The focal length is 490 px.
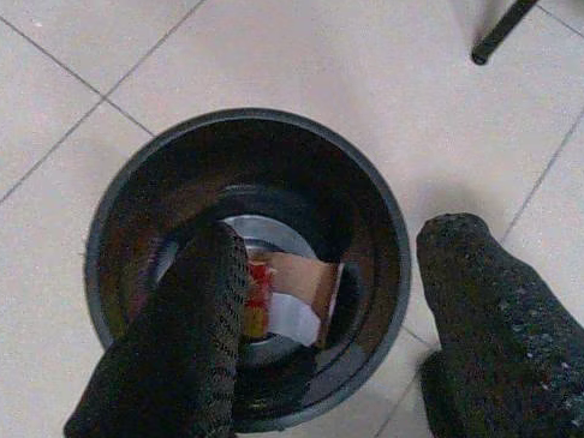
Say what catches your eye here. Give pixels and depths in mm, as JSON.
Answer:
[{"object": "flat tan cardboard scrap", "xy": [305, 283], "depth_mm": 552}]

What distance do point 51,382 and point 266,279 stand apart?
11.20 inches

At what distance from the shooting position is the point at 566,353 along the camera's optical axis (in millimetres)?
60

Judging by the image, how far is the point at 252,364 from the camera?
0.531 meters

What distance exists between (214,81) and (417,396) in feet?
1.625

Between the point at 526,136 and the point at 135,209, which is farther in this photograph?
the point at 526,136

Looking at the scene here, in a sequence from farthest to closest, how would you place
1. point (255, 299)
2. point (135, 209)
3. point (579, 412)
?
point (255, 299) > point (135, 209) > point (579, 412)

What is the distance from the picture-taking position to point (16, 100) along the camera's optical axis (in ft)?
2.138

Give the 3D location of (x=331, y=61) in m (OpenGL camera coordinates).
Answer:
(0.056, 0.227, -0.695)

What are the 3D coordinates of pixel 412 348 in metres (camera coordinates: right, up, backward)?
(0.152, -0.164, -0.615)

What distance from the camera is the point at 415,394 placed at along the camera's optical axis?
60.2 cm

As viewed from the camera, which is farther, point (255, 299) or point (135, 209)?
point (255, 299)

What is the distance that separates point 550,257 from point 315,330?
0.359 metres

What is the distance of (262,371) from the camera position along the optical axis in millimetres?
513

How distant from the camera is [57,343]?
23.07 inches

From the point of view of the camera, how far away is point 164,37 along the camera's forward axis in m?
0.684

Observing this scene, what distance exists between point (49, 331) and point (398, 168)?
491 mm

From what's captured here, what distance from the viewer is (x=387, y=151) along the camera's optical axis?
672 mm
